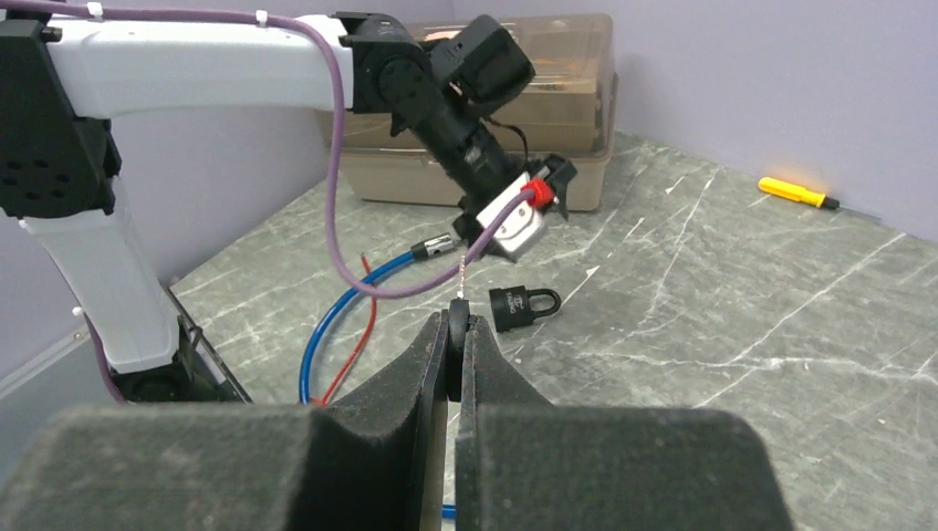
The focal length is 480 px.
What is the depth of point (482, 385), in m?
0.088
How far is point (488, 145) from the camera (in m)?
0.443
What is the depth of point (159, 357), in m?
0.468
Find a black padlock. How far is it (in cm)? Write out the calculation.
Location: (512, 312)
Edge pixels: (492, 311), (560, 298)
Size in pixels = sqrt((560 - 492)^2 + (311 - 298)^2) = 69 px
Real size: about 9.0 cm
Distance from the camera = focal length * real size / size in pixels = 480 * 9.0 / 69 = 62.6 cm
